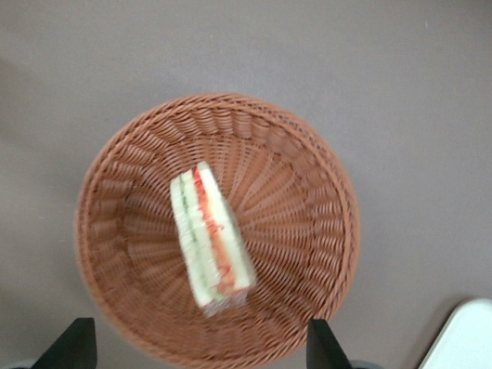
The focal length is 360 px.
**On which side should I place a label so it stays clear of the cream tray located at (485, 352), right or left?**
left

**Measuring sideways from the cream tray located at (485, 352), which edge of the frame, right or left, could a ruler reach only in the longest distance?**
left

